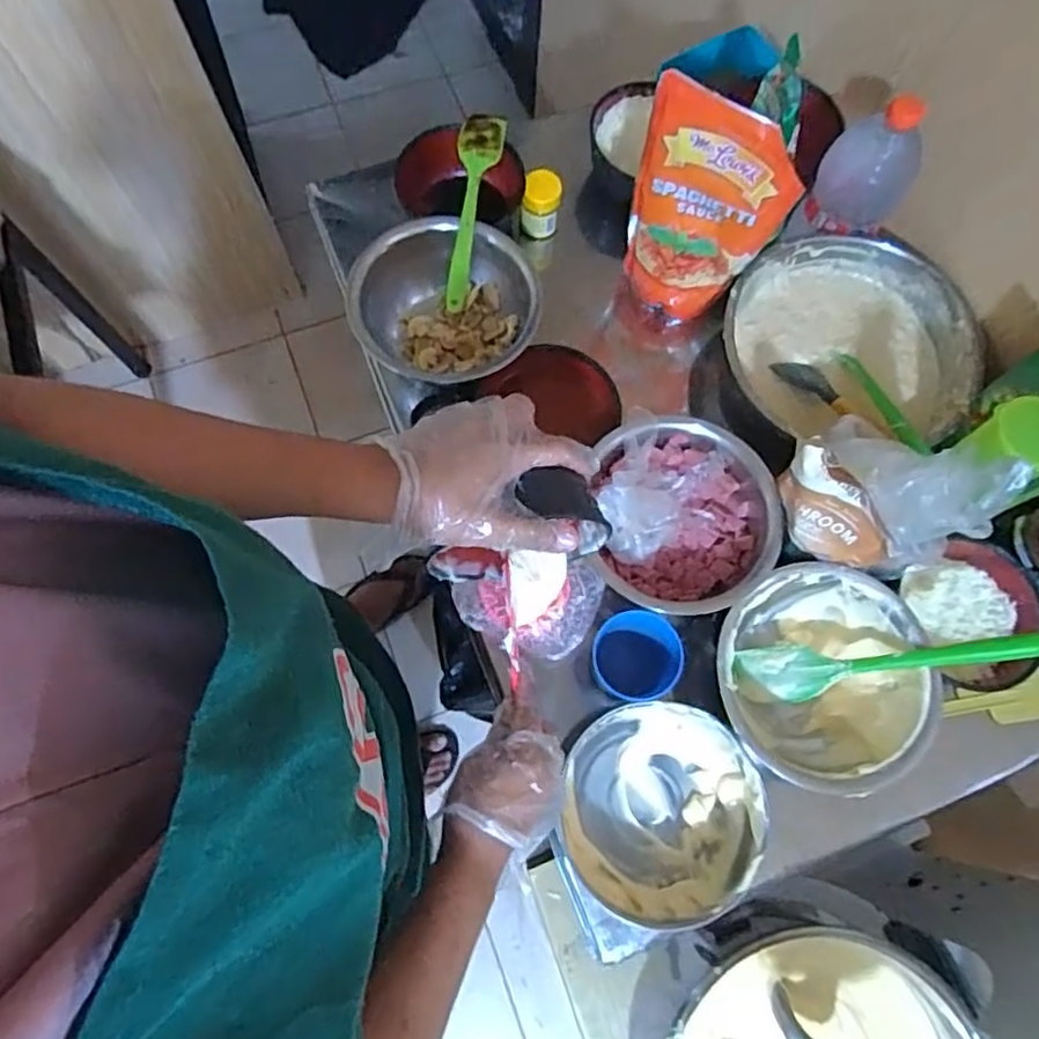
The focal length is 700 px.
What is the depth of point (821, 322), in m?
0.73
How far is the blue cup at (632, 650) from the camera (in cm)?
65.2
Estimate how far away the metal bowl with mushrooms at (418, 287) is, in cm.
74.8
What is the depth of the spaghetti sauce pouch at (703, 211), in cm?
70.6
